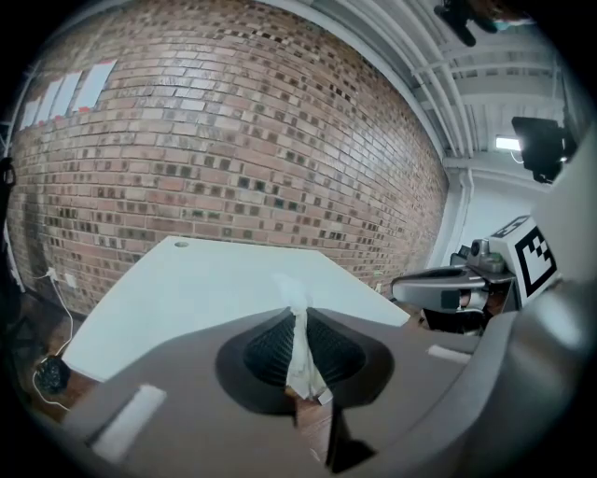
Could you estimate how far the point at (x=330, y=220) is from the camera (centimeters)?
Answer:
The point at (x=330, y=220) sits about 84.7 centimeters away.
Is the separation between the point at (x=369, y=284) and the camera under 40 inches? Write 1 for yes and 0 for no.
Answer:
0
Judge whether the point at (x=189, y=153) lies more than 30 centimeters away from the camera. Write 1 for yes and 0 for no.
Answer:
1
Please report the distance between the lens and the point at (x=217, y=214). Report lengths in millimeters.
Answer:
I'd say 577 millimeters.
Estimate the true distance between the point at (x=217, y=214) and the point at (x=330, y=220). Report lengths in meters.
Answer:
About 0.623 meters apart.
